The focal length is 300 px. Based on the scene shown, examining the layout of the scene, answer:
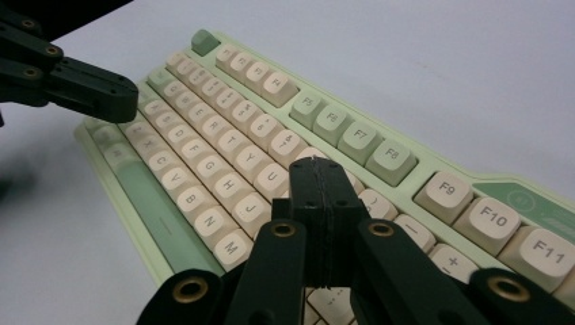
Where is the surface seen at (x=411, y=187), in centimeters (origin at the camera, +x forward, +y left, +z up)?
(13.7, -5.8, -1.2)

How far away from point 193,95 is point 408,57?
0.553ft

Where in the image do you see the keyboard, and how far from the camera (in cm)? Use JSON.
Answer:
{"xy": [224, 136], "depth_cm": 17.6}

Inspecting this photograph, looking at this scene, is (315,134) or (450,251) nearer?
(450,251)

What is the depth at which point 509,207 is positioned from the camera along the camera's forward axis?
0.371 ft

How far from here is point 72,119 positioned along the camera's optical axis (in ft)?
0.879

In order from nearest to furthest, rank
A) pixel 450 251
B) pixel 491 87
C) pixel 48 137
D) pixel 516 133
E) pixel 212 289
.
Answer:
pixel 212 289
pixel 450 251
pixel 516 133
pixel 491 87
pixel 48 137

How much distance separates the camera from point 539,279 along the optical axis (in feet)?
0.342

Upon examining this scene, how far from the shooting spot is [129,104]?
6.43 inches

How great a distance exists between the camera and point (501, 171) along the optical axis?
0.164 m

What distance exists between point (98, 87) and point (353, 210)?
0.151 m

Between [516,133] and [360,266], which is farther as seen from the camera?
[516,133]

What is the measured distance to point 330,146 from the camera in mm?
158

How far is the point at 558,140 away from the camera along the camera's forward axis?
16.9cm

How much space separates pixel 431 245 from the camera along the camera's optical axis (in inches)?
4.72

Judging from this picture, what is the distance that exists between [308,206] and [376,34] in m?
0.234

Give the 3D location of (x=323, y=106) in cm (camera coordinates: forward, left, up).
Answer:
(16.7, -2.1, 3.2)

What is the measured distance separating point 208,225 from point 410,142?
11.0cm
